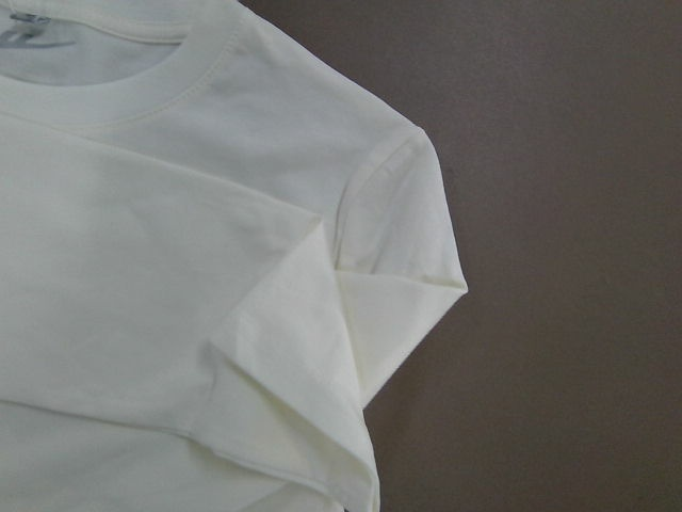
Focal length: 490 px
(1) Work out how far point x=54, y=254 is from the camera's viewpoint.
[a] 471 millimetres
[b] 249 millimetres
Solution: [b]
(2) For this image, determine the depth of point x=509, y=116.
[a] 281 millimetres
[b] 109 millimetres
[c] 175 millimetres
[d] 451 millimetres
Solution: [a]
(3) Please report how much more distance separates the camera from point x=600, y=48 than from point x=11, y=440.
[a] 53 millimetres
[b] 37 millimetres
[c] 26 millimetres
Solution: [a]
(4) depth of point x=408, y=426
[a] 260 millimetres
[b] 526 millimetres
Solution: [a]
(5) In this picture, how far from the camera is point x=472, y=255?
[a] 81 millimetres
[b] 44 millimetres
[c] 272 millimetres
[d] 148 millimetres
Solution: [c]
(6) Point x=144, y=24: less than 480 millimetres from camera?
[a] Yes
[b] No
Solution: [a]
